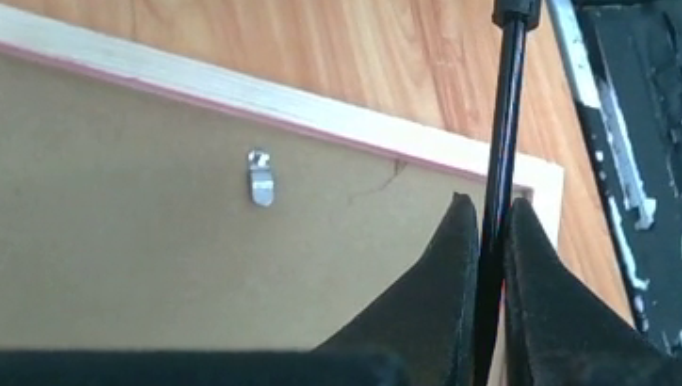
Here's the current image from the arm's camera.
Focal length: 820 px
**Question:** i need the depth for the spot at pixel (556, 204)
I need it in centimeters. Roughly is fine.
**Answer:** approx. 34cm

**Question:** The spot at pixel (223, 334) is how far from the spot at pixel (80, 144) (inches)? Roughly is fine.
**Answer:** approx. 3in

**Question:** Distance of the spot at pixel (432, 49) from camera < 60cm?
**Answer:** yes

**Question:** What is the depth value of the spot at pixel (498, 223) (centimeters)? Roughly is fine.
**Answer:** approx. 13cm

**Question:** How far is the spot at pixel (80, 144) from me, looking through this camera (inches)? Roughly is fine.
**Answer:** approx. 12in

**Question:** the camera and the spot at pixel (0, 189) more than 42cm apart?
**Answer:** no

